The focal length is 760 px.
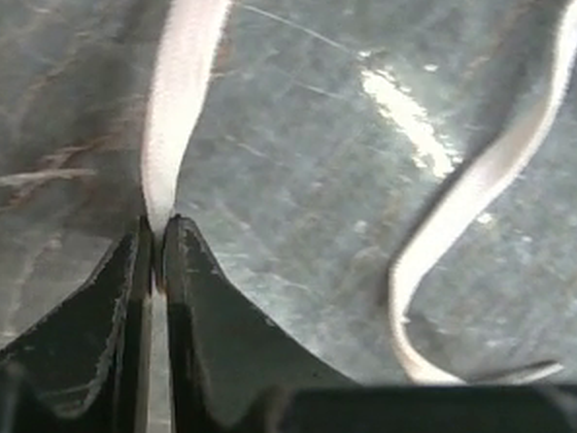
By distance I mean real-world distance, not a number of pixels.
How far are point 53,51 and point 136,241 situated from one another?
0.04 m

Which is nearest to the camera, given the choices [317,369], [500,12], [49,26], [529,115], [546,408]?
[546,408]

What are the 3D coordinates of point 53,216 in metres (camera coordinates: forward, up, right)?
(0.141, 0.000, -0.045)

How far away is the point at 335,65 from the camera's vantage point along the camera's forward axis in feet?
0.50

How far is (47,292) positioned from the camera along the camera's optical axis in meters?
0.15

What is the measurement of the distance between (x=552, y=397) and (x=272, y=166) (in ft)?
0.41

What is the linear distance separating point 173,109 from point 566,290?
0.15 meters

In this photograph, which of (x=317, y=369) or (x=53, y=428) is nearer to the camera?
(x=53, y=428)

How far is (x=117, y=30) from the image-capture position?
127 millimetres

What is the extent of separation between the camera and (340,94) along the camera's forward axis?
159 millimetres

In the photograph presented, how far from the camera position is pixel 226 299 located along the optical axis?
10.4 cm

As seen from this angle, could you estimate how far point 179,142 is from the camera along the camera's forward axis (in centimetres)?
14.5

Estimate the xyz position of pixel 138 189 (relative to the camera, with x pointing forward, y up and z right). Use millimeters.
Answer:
(147, 5, -29)

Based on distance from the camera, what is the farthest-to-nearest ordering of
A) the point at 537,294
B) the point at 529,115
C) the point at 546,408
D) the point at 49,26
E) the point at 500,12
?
the point at 537,294
the point at 529,115
the point at 500,12
the point at 49,26
the point at 546,408

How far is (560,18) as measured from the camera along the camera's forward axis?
0.17 meters

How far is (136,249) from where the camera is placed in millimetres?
124

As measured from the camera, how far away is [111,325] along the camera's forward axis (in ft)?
0.30

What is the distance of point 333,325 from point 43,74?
10.4cm

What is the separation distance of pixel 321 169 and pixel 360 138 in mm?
11

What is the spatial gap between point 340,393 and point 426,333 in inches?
7.42

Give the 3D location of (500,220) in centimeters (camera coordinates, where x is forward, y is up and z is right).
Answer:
(20.7, 0.0, 5.3)

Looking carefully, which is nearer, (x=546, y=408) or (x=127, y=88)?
(x=546, y=408)
